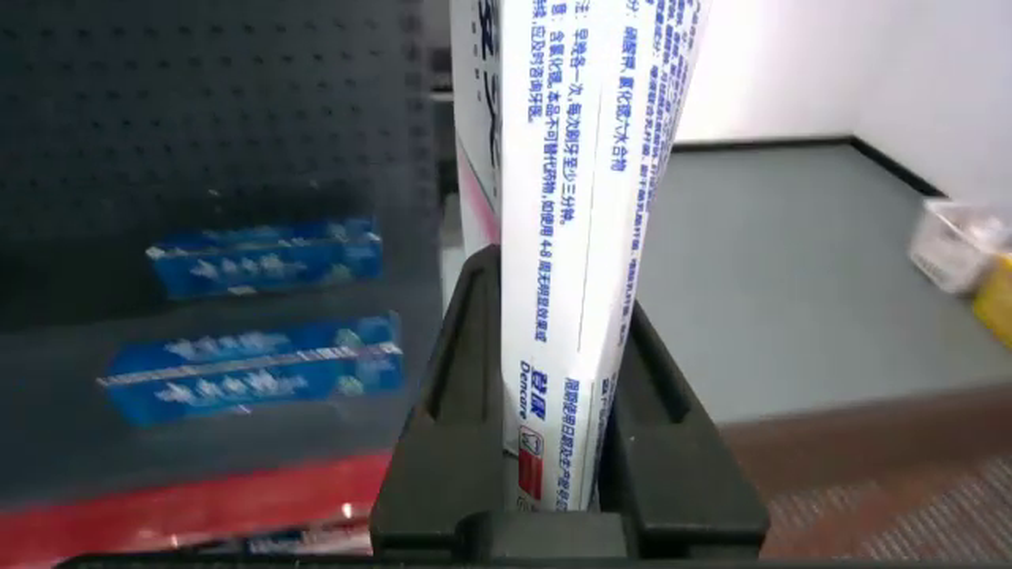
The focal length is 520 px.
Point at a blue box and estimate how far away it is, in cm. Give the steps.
Location: (174, 380)
Endpoints: (105, 388), (401, 354)
Apparent size = √((401 - 105)² + (388 - 354)²) = 298 px
Real size ≈ 19.2 cm
Depth = focal length · real size / apparent size = 520 · 19.2 / 298 = 33.5 cm
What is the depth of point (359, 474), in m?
0.336
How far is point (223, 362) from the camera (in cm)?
35.1
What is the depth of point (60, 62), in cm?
37.9
